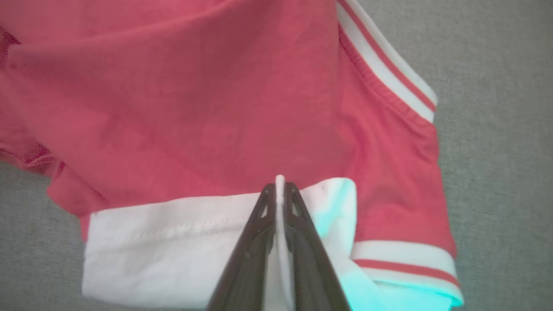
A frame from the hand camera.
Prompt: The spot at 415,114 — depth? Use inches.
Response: 4.1 in

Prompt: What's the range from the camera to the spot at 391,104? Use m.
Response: 0.108 m

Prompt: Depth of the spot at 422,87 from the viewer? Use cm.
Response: 10.5 cm

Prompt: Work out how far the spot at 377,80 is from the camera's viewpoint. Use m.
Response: 0.110 m

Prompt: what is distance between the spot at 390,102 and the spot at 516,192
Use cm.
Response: 9.3 cm

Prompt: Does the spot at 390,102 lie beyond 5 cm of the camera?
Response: yes

